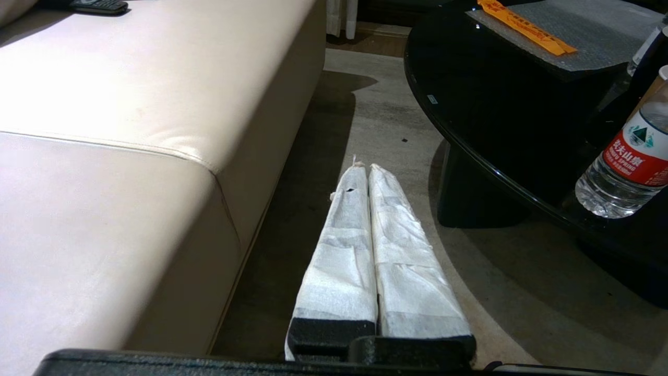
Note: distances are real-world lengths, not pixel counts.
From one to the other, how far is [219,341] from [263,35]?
63.3 cm

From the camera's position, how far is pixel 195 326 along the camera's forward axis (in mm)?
465

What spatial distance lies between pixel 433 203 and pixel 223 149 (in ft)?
2.17

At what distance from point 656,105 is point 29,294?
0.61 meters

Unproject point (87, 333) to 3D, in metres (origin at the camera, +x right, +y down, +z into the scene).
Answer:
(-0.216, 0.122, 0.296)

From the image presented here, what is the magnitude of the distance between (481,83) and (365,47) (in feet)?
3.70

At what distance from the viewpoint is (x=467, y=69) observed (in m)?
0.62

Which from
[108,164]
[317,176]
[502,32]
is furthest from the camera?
[317,176]

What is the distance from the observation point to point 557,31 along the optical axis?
73.9 centimetres

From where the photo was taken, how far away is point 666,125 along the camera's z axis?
30.4 cm

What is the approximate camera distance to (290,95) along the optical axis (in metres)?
0.76

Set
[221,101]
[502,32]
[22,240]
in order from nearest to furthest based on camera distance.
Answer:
[22,240]
[221,101]
[502,32]

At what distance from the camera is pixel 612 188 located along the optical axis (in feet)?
1.19

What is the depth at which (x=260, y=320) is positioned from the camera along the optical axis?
732 mm

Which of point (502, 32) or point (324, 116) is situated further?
point (324, 116)

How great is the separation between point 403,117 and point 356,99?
0.664ft

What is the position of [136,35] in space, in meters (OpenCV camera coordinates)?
(-0.390, -0.315, 0.662)

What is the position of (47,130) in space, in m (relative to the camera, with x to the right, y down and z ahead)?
(-0.407, -0.091, 0.477)

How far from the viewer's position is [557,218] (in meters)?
0.40

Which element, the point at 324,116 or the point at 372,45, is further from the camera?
the point at 372,45

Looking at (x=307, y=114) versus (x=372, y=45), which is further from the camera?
(x=372, y=45)

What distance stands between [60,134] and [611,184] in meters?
0.70

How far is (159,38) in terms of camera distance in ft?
2.16
